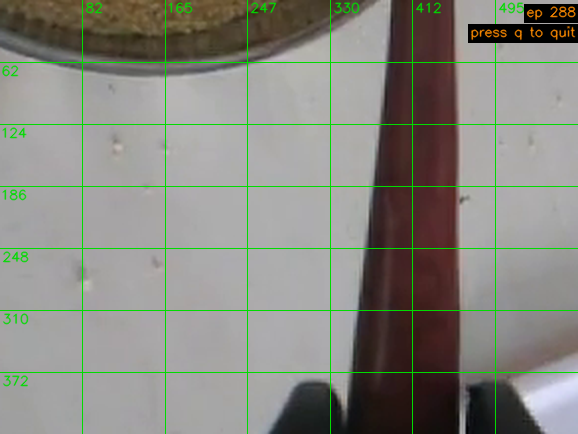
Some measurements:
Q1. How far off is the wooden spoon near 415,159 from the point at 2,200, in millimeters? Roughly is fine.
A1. 155

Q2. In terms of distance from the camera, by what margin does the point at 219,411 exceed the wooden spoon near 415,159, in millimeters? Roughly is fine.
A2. 158

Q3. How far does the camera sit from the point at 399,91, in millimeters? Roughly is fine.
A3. 113

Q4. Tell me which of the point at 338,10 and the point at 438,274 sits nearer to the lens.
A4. point at 438,274

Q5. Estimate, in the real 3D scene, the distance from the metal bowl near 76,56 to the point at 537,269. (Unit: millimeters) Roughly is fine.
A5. 164

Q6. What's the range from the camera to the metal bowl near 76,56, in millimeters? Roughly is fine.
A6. 177

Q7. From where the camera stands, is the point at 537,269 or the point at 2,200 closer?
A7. point at 2,200

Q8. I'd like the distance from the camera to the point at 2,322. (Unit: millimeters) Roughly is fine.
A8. 248

